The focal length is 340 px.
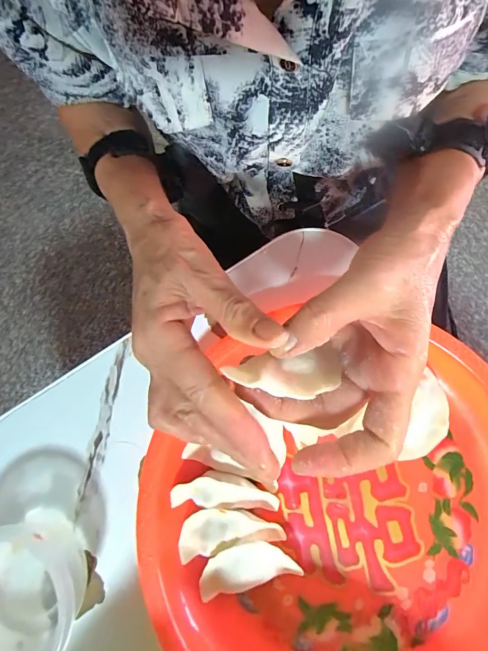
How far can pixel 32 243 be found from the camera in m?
1.030

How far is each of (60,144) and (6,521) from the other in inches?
40.96

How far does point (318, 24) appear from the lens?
0.143 metres

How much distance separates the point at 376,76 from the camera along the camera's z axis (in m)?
0.162

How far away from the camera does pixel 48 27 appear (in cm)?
19.0

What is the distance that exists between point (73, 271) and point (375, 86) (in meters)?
1.037

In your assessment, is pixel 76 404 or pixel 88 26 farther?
pixel 76 404

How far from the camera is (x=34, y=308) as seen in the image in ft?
3.365

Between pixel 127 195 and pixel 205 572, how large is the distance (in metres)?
0.279

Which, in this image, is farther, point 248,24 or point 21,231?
point 21,231

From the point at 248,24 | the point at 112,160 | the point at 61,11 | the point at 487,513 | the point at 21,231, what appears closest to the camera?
the point at 248,24

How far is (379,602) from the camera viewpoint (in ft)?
0.947

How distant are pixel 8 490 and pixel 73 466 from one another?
0.054 meters

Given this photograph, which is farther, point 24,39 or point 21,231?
point 21,231

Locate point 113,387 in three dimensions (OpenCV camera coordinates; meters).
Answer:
(-0.112, 0.044, 0.327)

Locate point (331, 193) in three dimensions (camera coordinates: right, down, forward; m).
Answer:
(0.095, -0.147, 0.333)

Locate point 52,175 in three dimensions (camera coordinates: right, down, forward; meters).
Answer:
(-0.570, -0.476, 0.996)

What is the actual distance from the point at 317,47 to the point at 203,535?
0.338 m

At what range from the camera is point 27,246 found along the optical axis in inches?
40.63

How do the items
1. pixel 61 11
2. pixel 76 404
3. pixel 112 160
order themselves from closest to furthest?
pixel 61 11 → pixel 112 160 → pixel 76 404

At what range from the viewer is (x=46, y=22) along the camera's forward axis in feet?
0.614

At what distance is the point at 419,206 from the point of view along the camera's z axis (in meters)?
0.195
